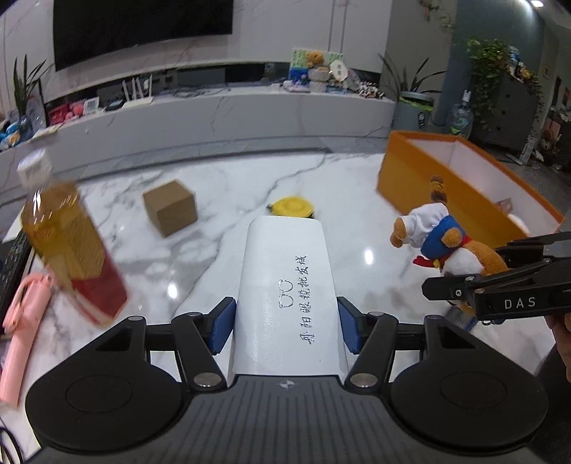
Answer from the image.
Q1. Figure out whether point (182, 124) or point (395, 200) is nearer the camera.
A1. point (395, 200)

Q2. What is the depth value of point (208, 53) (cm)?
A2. 133.7

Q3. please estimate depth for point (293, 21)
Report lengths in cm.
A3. 132.0

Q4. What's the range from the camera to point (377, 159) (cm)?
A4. 55.9

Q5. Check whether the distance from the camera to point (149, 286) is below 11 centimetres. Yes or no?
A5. No

